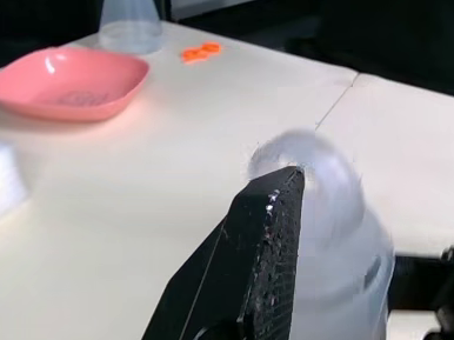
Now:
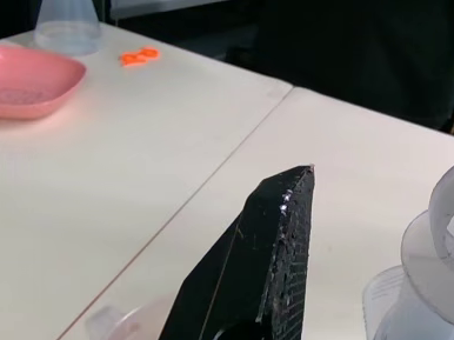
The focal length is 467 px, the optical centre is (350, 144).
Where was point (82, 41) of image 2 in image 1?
[145, 40]
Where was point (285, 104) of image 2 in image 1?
[351, 91]
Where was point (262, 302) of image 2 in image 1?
on the gripper
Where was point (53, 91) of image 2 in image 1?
[118, 91]
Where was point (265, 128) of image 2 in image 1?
[334, 119]
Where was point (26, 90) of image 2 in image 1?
[92, 91]
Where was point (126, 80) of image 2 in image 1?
[189, 76]
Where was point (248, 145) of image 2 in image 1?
[319, 137]
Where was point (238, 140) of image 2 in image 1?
[307, 133]
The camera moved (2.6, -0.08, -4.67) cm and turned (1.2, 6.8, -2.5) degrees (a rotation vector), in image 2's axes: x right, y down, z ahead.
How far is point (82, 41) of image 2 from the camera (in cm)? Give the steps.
Match in image 1: (145, 40)
Lens distortion: small
Without the rotation = (145, 40) rotated by (-1.2, -6.8, 2.5) degrees = (81, 34)
Parallax in y = 34 - 41 = -7 px, too small to triangulate
Depth by eye ≈ 64.7 cm
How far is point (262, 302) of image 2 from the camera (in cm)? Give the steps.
Match in image 1: it moves with the camera, so can't triangulate
Depth by eye ≈ 6.2 cm
